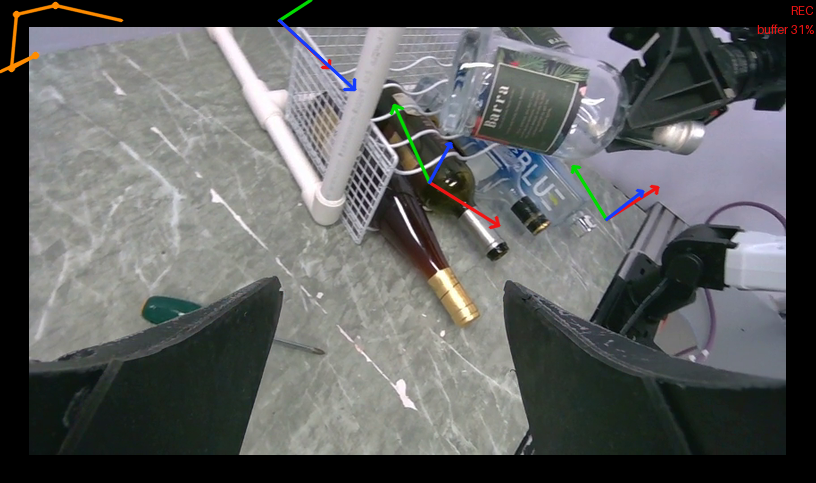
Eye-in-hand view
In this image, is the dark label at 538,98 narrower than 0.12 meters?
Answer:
yep
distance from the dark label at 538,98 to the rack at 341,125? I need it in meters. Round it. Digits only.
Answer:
0.17
